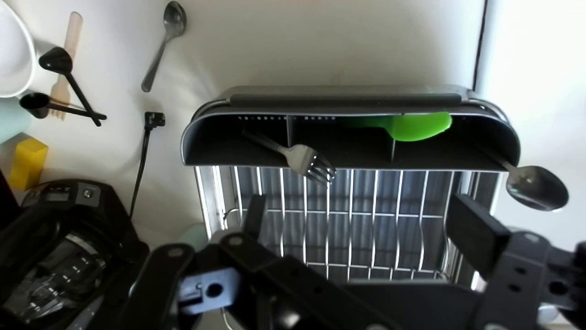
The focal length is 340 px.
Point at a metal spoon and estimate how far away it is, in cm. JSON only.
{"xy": [536, 187], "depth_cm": 27.5}
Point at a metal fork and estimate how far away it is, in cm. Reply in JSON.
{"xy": [303, 158], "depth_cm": 30.8}
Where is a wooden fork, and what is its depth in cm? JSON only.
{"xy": [68, 44], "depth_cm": 44.9}
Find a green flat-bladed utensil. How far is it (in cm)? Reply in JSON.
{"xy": [421, 126], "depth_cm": 29.4}
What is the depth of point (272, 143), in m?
0.327
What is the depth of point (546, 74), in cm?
39.4
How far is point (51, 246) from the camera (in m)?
0.475
